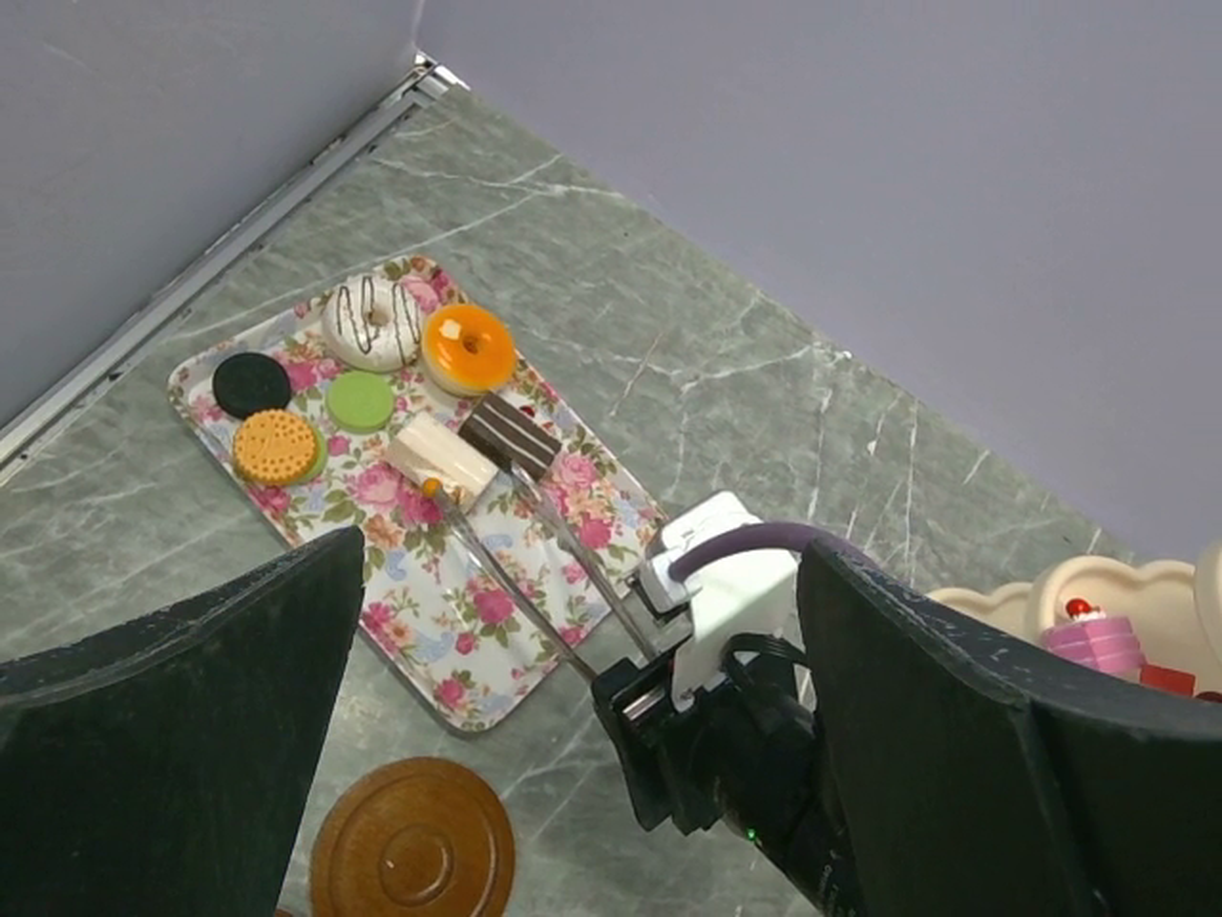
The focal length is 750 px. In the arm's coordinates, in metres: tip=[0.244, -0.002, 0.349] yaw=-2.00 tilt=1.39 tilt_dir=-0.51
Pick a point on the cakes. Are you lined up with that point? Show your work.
Cakes: at (468, 348)
Where the gripper would land if lowered vertically: (357, 749)
Error right in the picture ≈ 0.028 m
Error up in the picture ≈ 0.268 m
Picture right, in the arm's axes = (cos(yaw), sin(yaw)) = (cos(-2.00), sin(-2.00)) = (-0.416, -0.909)
Picture up, in the arm's axes = (-sin(yaw), cos(yaw)) = (0.909, -0.416)
Move = error right × picture right + error up × picture up = 0.028 × (-0.416, -0.909) + 0.268 × (0.909, -0.416) = (0.232, -0.137) m
Goal = tip + move = (0.244, -0.002) + (0.232, -0.137) = (0.476, -0.139) m
Length of the move = √(0.232² + (-0.137)²) = 0.269 m
Lined up (within 0.02 m)? 0.269 ≥ 0.02, so no
